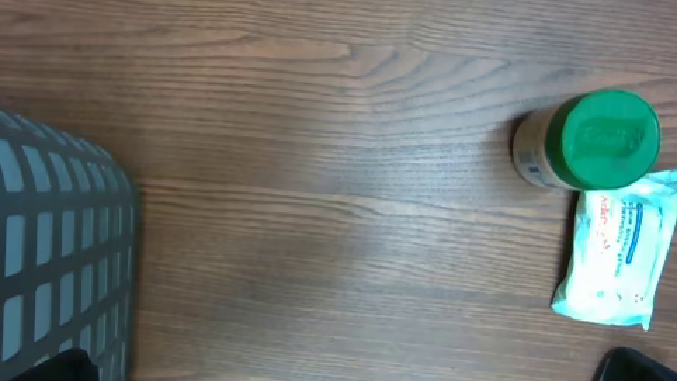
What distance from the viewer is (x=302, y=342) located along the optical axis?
0.382 meters

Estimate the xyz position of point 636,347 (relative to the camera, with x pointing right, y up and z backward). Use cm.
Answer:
(25.7, -13.5, -38.4)

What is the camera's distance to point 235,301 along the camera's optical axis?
381 mm

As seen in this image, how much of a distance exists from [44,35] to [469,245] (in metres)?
0.392

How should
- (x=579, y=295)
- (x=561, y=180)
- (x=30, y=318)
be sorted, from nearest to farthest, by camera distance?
(x=30, y=318), (x=561, y=180), (x=579, y=295)

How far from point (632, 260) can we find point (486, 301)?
11.7 cm

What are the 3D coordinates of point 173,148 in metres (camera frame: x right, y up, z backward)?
(-0.137, 0.035, -0.379)

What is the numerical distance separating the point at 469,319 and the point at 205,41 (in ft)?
1.047

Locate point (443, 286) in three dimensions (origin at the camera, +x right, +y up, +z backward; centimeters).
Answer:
(8.8, -8.1, -38.2)

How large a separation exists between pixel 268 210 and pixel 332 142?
0.077 meters

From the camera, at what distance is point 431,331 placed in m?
0.383

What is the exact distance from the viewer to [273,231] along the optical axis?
1.248 feet

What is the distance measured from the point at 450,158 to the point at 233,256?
198 millimetres

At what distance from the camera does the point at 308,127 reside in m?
0.379

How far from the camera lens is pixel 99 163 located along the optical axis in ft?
0.970

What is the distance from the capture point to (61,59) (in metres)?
0.377

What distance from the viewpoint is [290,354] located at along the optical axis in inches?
15.06

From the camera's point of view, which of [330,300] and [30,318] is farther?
[330,300]

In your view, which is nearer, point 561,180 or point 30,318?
point 30,318

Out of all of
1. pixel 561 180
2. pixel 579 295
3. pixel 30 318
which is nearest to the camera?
pixel 30 318

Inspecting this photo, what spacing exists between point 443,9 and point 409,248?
197 mm

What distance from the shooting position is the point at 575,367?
1.260 ft

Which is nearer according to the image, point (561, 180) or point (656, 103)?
point (561, 180)
